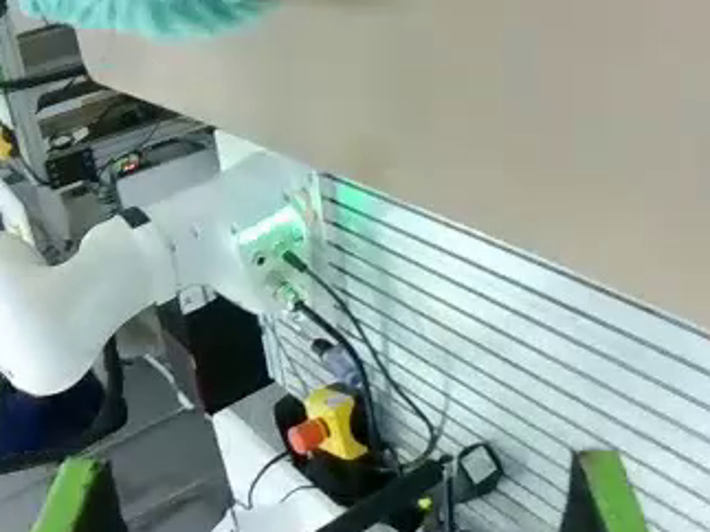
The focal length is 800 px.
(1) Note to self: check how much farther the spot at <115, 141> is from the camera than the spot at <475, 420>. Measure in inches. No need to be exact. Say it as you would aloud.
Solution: Seventy-three inches
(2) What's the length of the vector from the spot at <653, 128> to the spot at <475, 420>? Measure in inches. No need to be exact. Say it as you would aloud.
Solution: Twenty-one inches
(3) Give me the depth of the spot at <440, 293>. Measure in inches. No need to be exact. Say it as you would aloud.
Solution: Thirty-one inches
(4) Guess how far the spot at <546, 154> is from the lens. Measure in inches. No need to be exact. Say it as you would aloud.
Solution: Sixteen inches
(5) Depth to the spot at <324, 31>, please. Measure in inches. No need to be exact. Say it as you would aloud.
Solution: Twenty-one inches
